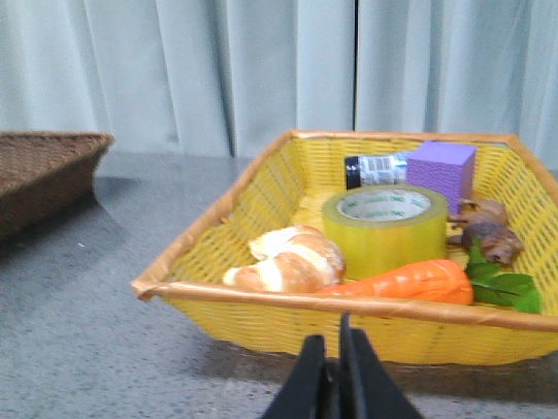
To centre the tape in the frame, would a right or left pan of the camera help?
right
After a vertical flip (top swapped with bottom), which half of the image would the carrot be in, right or left?
right
